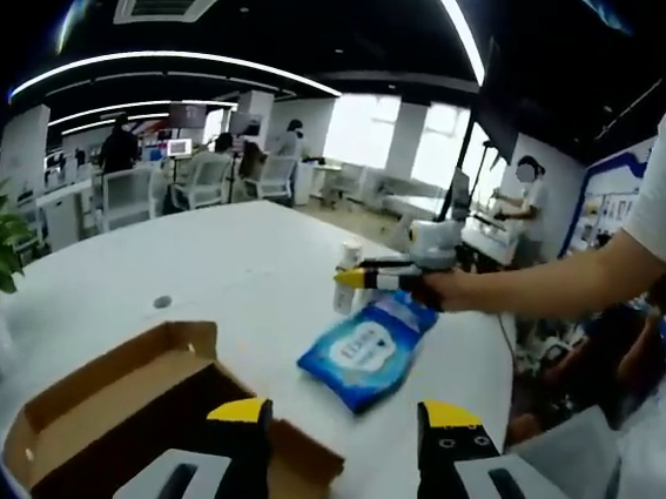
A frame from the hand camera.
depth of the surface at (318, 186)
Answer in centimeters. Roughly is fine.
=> About 468 cm.
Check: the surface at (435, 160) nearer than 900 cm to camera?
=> Yes
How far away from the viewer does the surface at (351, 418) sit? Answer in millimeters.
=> Its depth is about 258 mm.
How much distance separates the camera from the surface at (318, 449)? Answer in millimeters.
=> Approximately 147 mm.
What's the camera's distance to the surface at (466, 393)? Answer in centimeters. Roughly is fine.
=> 31 cm or so.
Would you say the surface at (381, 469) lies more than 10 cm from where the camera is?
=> Yes
